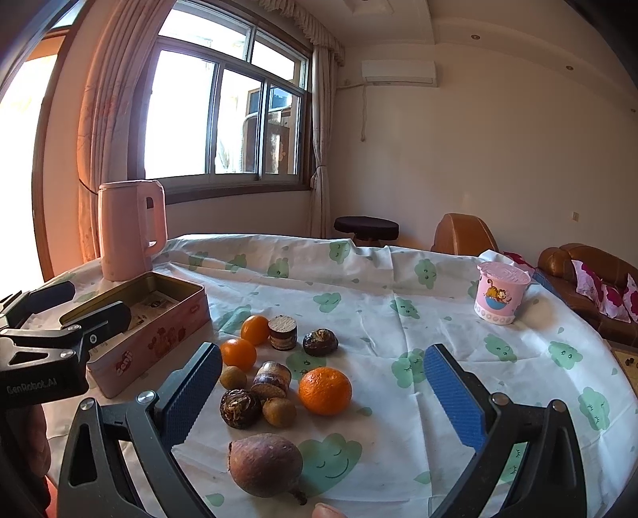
Could you estimate how far the surface at (217, 437) is from the camera in feet? Answer in JSON.
Answer:
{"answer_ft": 0.5}
What depth does the camera see the surface at (344, 171) at in feet? Answer in JSON.
Answer:
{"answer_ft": 8.2}
Range to the surface at (393, 205) in feet? Answer in JSON.
Answer:
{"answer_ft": 7.8}
I'm wondering how far the surface at (481, 172) is from the surface at (393, 205). Measure in feet. Answer in JSON.
Answer:
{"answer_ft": 3.3}
Range to the surface at (422, 202) in feet? Answer in JSON.
Answer:
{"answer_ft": 7.4}
